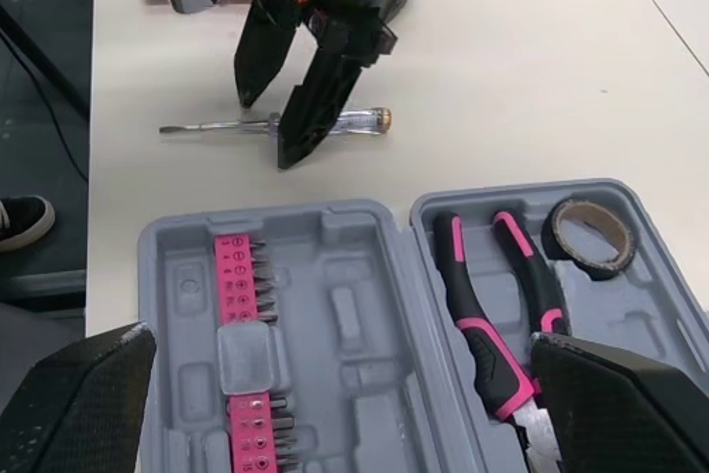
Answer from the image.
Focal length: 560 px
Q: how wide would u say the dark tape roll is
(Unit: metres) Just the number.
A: 0.042
